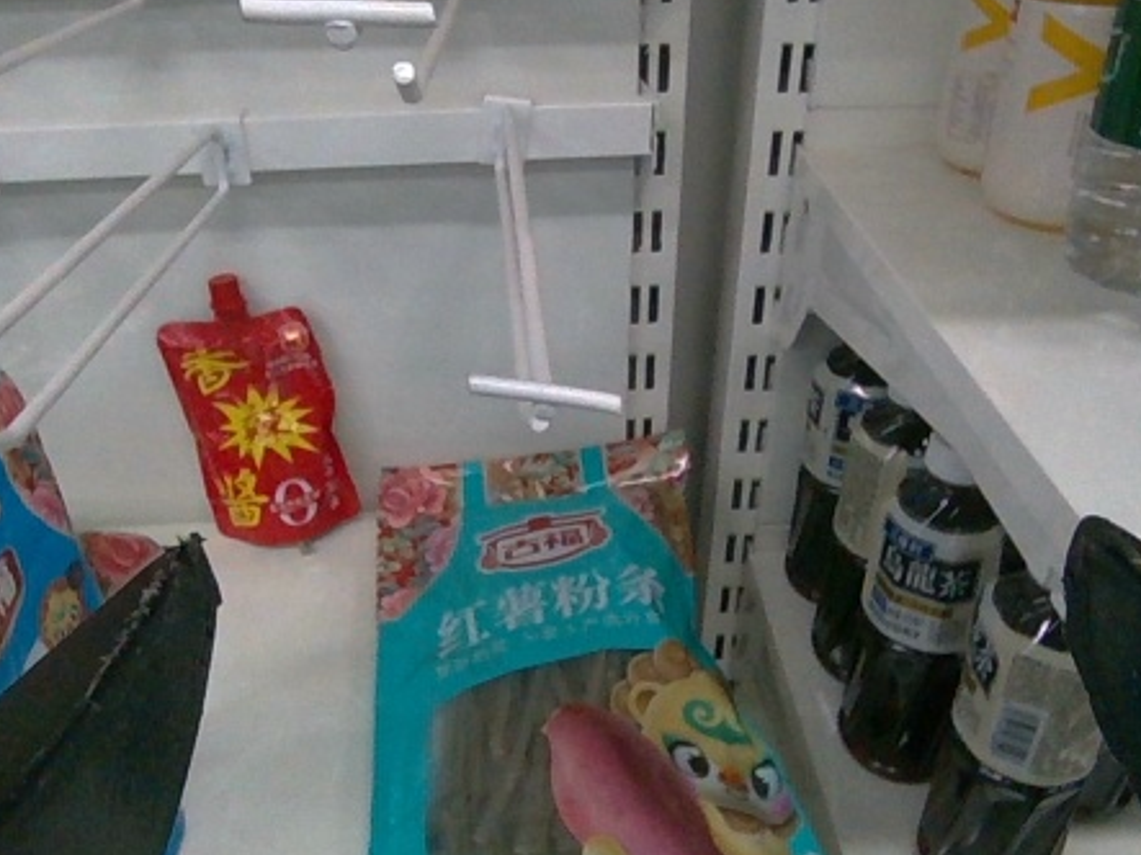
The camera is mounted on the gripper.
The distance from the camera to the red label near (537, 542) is 59.7 centimetres.
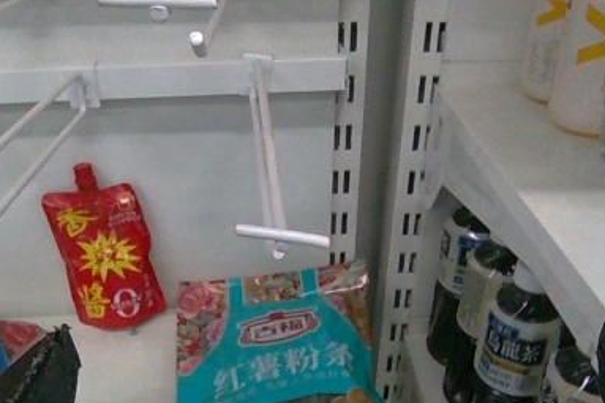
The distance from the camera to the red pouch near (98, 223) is 61.5 centimetres.
